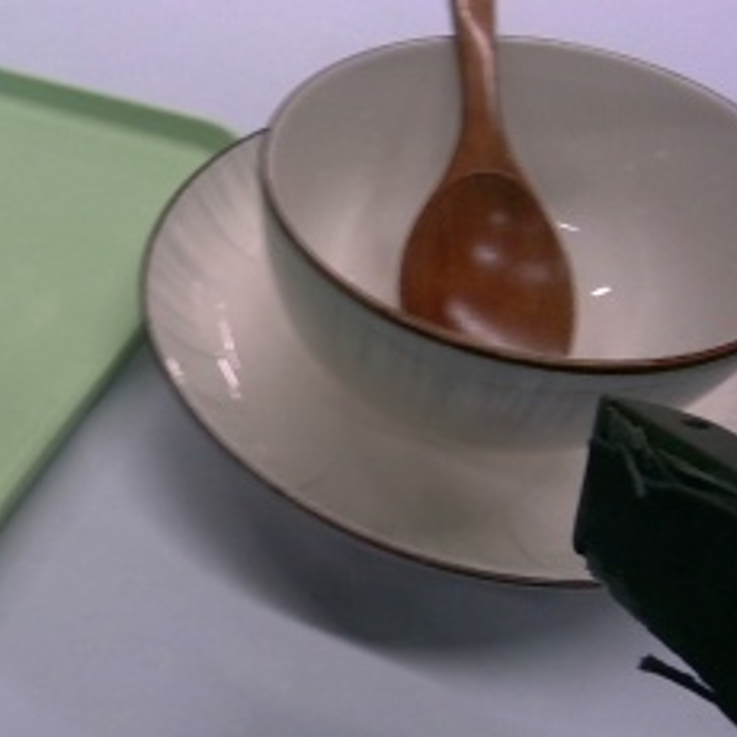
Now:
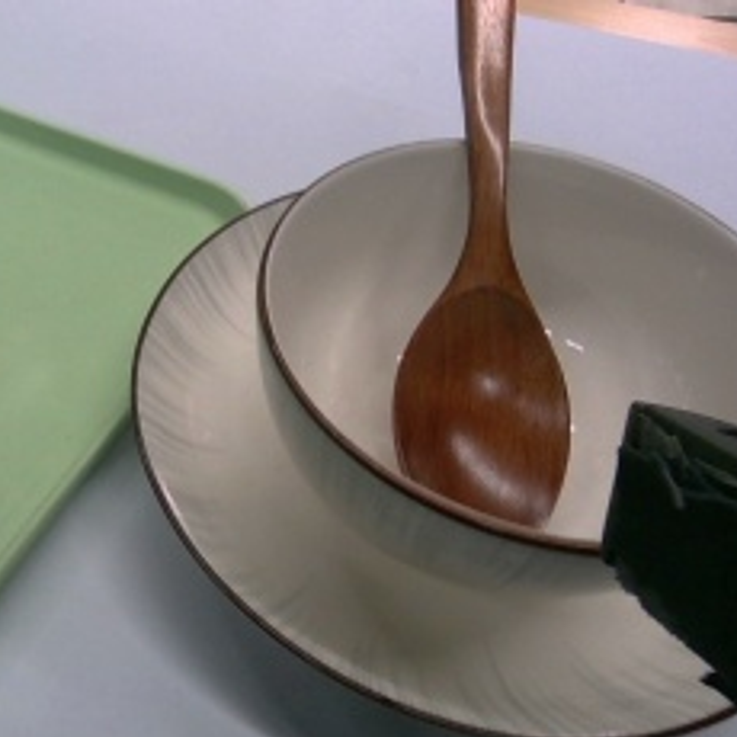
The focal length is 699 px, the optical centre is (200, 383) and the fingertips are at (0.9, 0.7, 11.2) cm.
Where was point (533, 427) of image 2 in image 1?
[538, 298]
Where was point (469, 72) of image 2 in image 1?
out of view
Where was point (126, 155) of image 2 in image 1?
[117, 101]
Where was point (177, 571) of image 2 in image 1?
[192, 470]
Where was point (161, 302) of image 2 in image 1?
[165, 222]
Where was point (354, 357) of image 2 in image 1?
[357, 256]
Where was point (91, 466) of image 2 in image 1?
[104, 381]
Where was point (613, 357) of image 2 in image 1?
[611, 238]
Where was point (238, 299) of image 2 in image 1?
[236, 218]
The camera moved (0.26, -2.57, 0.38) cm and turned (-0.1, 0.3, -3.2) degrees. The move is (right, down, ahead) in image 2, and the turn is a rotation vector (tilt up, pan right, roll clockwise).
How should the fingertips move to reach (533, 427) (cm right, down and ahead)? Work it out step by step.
In image 1: (538, 298)
Lens distortion: small
Corrected for the turn = (538, 298) rotated by (0.1, -0.3, 3.2) degrees = (538, 316)
Disparity in y = 316 - 427 = -111 px
Pixels from centre = 316 - 383 = -67 px
Depth = (focal length * move down - pixels from centre * move ahead) / disparity = (699 * (-2.57) - (-67) * 0.38) / (-111) = (-1796.43 - (-25.46)) / (-111) = -1770.97 / (-111) = 16.0 cm
Right of the camera = (x - centre x) * depth / focal length = (533 - 200) * 16.0 / 699 = 7.6 cm
Down from the camera = (y - centre y) * depth / focal length = (427 - 383) * 16.0 / 699 = 1.0 cm
Offset = (right, down, depth) - fingertips = (7.6, 1.0, 16.0) - (0.9, 0.7, 11.2) = (6.7, 0.3, 4.8) cm
Is that point where the fingertips would close? no
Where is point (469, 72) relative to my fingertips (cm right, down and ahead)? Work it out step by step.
In image 1: out of view, so can't triangulate
Depth by eye ≈ 18.1 cm
Right of the camera = (x - centre x) * depth / focal length = (469 - 200) * 18.1 / 699 = 7.0 cm
Down from the camera = (y - centre y) * depth / focal length = (72 - 383) * 18.1 / 699 = -8.1 cm
Offset = (right, down, depth) - fingertips = (7.0, -8.1, 18.1) - (0.9, 0.7, 11.2) = (6.1, -8.8, 6.9) cm
Is that point where the fingertips would close? no
